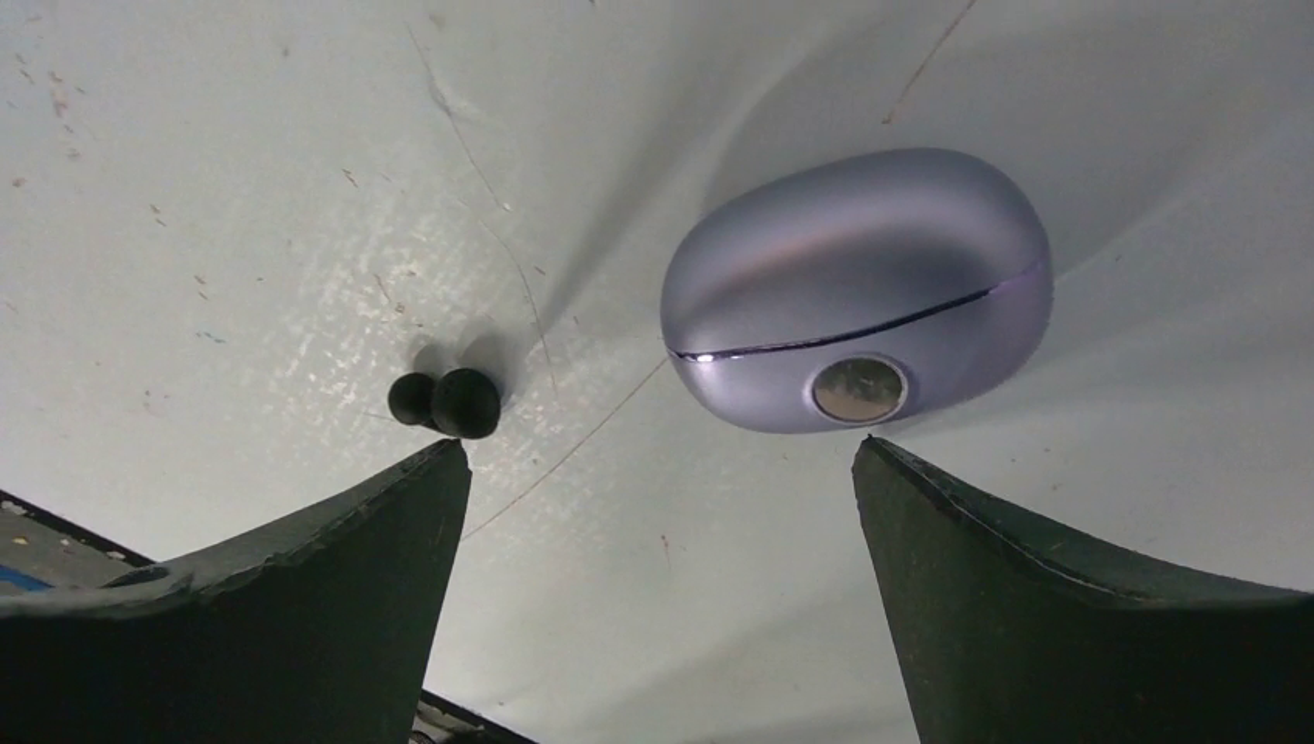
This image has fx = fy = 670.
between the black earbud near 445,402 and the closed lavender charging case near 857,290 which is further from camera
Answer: The black earbud is the more distant one.
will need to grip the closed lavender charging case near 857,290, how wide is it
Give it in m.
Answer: Best guess: 0.061 meters.
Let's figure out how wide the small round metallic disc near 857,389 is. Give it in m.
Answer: Something like 0.015 meters.
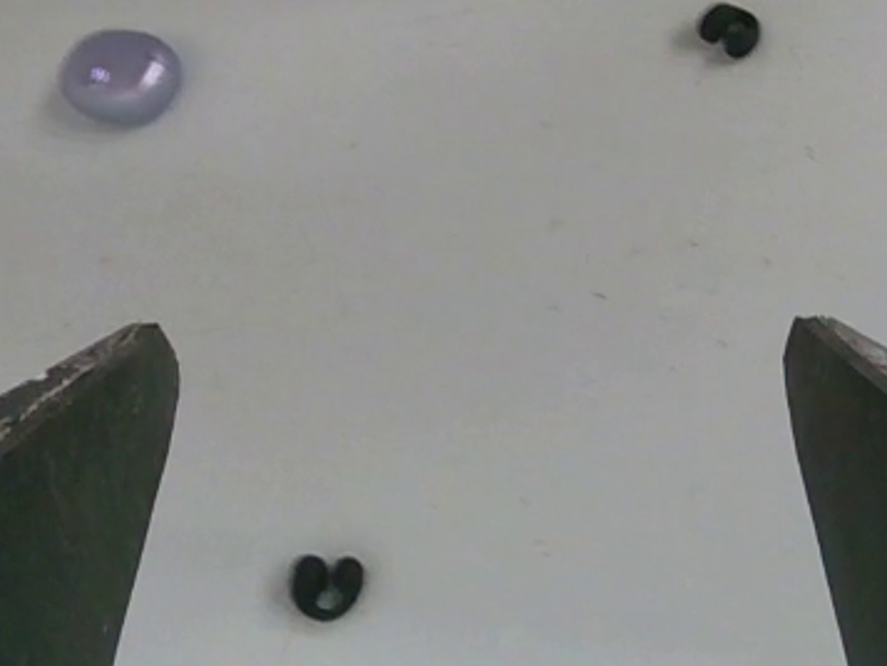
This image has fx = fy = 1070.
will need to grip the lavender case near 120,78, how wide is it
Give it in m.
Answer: Best guess: 0.062 meters.
